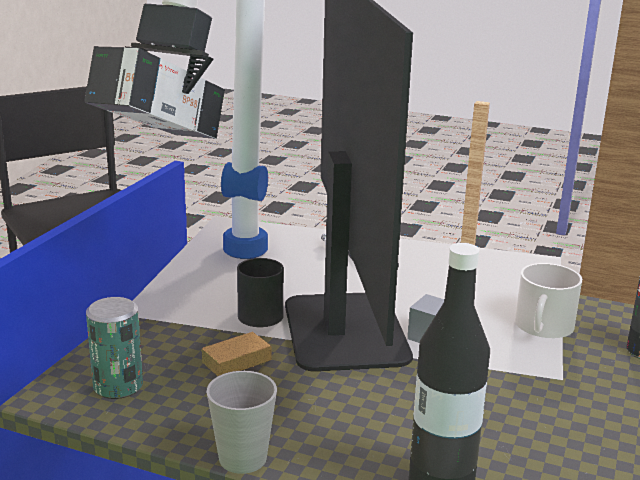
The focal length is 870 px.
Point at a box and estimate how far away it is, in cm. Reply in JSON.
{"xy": [236, 354], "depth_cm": 121.7}
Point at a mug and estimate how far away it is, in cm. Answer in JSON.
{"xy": [547, 303], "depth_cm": 130.6}
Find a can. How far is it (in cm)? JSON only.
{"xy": [114, 347], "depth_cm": 111.8}
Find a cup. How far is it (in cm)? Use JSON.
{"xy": [242, 425], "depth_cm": 98.2}
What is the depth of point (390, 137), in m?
0.949
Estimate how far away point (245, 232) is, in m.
1.556
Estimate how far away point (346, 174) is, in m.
1.199
